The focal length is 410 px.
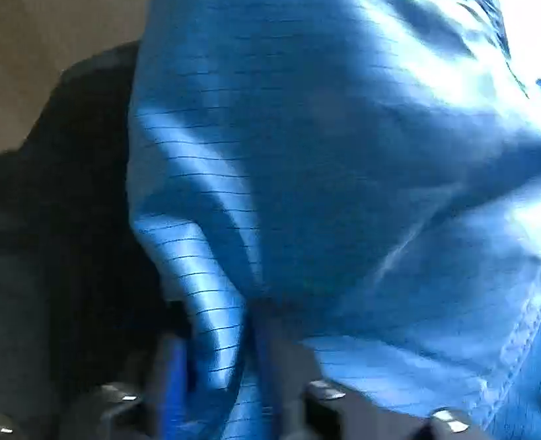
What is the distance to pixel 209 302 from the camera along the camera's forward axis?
0.320 ft

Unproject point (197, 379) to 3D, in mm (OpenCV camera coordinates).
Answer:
(-18, 41, 96)

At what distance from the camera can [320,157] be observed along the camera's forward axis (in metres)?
0.10

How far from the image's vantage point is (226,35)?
95mm

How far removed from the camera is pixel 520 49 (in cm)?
32.2

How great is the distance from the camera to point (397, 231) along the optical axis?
11.2cm

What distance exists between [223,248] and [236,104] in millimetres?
37

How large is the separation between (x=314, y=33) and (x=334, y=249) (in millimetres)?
58

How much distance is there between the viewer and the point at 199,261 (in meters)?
0.10

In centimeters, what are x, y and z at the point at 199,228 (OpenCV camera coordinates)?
(-1.8, 0.2, 10.2)

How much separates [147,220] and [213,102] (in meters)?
0.03

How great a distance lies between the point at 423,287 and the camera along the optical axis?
116mm

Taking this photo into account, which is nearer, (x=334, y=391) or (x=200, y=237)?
(x=334, y=391)

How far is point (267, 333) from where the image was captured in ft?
0.32

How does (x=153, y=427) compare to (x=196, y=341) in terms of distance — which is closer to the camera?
(x=153, y=427)

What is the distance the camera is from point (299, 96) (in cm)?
10.0

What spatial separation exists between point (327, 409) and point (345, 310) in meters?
0.04

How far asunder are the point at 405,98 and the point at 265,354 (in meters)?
0.07

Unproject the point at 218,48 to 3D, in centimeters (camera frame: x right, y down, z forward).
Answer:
(-1.3, -4.3, 9.6)

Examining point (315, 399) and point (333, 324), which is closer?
point (315, 399)

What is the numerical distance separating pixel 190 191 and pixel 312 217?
0.03 m
